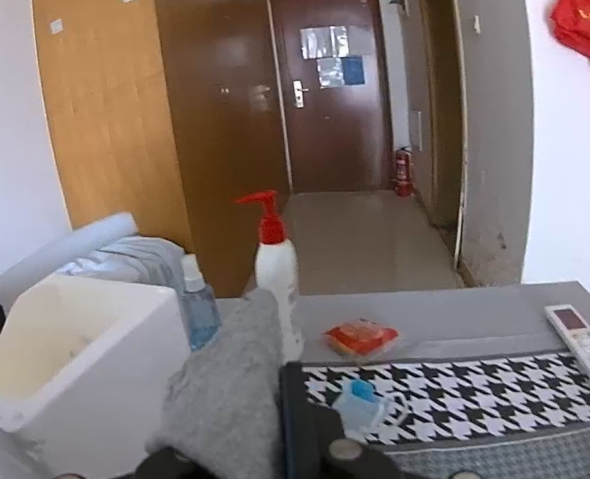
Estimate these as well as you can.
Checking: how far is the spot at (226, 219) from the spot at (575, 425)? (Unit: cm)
183.6

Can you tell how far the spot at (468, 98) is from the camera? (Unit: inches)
70.4

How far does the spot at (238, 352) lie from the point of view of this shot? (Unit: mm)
102

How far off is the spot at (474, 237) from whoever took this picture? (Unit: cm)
191.5

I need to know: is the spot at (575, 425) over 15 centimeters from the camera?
yep

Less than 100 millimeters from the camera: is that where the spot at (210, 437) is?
yep

